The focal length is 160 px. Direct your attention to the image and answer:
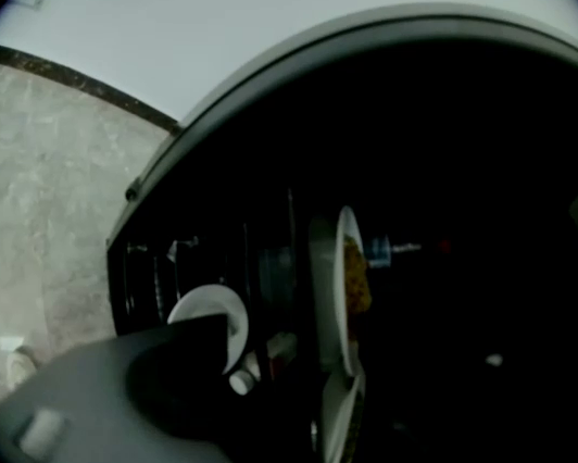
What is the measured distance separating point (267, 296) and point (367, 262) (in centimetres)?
24.2

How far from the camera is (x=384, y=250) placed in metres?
0.230

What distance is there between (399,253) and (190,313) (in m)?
0.335

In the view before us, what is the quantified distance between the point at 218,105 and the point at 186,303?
22.5 cm

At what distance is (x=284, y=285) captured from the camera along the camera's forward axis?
1.156 ft

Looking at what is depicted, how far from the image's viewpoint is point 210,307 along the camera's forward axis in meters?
0.225

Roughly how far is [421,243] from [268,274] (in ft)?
1.028

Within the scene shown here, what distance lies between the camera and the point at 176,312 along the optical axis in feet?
0.564

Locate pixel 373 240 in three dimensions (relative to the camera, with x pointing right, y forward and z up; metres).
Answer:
(0.133, 0.241, -0.014)

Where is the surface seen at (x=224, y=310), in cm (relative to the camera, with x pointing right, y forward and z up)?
(-10.9, 25.0, -13.2)

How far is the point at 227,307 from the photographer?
0.255m

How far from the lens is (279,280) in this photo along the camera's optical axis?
35.7 cm

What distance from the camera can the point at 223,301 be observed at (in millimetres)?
247

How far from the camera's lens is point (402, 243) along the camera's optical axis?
9.38 inches

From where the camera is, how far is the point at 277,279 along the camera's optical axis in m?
0.360

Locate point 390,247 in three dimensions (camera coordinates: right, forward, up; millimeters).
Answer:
(170, 247, -26)

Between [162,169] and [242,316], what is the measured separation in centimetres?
27.5

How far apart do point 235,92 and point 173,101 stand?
2.455 ft
